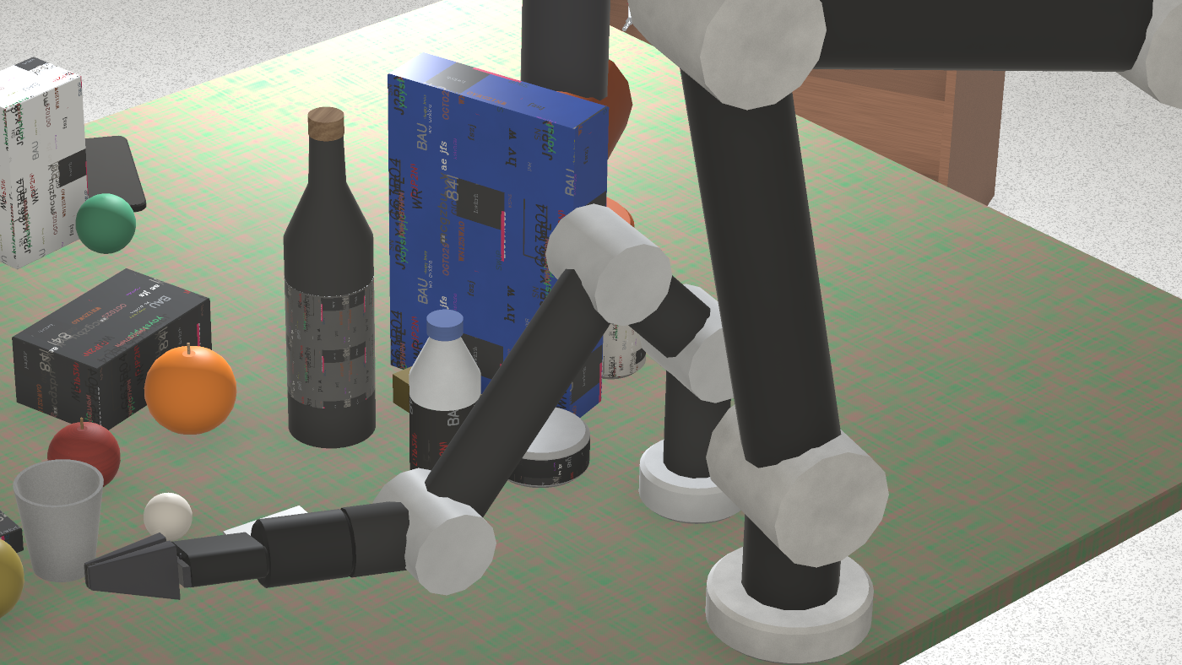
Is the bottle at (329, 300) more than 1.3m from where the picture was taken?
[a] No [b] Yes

b

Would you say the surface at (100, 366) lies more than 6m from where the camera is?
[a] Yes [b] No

b

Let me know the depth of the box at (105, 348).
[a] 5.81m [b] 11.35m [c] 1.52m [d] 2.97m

d

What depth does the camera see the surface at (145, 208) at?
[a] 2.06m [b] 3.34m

b

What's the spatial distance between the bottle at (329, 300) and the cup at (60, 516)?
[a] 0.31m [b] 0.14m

a

